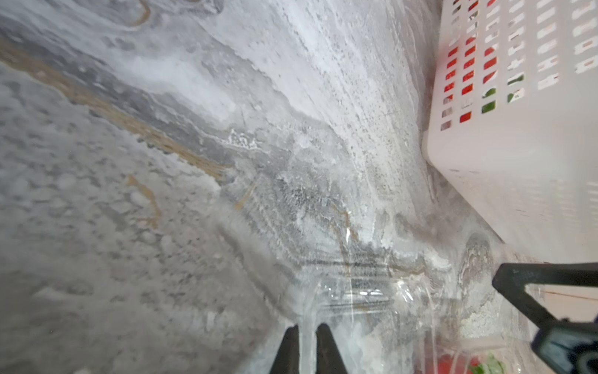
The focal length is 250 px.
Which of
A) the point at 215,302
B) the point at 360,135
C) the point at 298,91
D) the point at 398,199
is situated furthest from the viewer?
the point at 398,199

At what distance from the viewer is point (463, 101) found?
17.0 cm

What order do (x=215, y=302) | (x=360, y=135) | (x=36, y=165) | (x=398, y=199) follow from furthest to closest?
1. (x=398, y=199)
2. (x=360, y=135)
3. (x=215, y=302)
4. (x=36, y=165)

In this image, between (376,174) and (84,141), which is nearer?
(84,141)

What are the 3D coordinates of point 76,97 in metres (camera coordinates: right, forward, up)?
(-0.060, 0.071, 0.023)

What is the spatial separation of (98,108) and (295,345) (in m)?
0.09

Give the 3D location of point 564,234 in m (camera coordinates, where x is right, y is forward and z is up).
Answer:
(0.221, 0.198, -0.037)

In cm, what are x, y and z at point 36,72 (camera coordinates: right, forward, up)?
(-6.6, 6.6, 2.7)

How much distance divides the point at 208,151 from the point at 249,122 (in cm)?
2.1

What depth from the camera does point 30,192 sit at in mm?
64

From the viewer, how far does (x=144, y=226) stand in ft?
0.25

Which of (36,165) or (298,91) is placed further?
(298,91)

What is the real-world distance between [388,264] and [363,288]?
0.03 m

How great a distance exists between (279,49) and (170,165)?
0.07m

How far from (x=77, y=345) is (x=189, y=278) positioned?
29 millimetres

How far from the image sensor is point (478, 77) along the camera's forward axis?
0.545 feet

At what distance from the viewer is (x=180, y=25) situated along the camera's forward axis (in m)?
0.09

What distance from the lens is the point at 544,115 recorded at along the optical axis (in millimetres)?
123

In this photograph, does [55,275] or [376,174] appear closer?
[55,275]

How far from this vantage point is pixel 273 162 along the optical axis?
0.11m

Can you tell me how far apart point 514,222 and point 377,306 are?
7.12 inches

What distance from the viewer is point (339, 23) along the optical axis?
143 mm

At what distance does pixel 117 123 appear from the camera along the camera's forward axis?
7.6 cm
